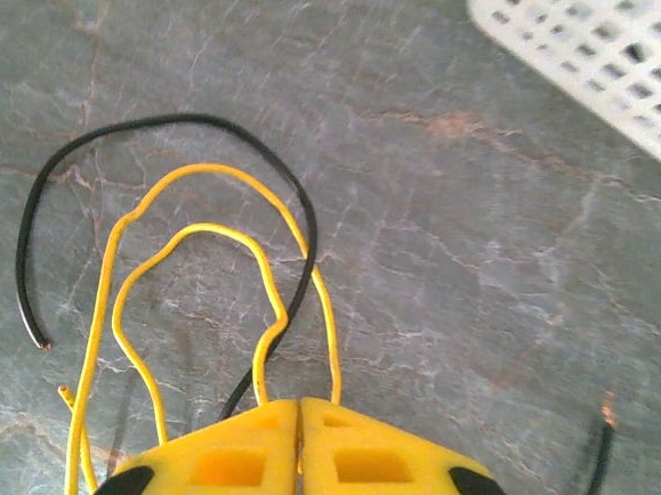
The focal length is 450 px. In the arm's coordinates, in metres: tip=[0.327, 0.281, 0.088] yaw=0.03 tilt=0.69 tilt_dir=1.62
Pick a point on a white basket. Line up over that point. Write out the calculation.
White basket: pixel (588, 35)
Going straight down, the gripper lands at: (304, 395)
Offset right in the image ≈ 0.090 m
Offset up in the image ≈ 0.111 m
Image right, in the arm's axes = (cos(yaw), sin(yaw)) = (cos(0.03), sin(0.03)) = (1.000, 0.030)
Image up, in the arm's axes = (-sin(yaw), cos(yaw)) = (-0.030, 1.000)
Move = offset right × image right + offset up × image up = 0.090 × (1.000, 0.030) + 0.111 × (-0.030, 1.000) = (0.087, 0.114) m
New position = tip + move = (0.327, 0.281) + (0.087, 0.114) = (0.414, 0.395) m
Distance to move = √(0.087² + 0.114²) = 0.143 m
Already lined up (within 0.02 m)? 0.143 ≥ 0.02, so no
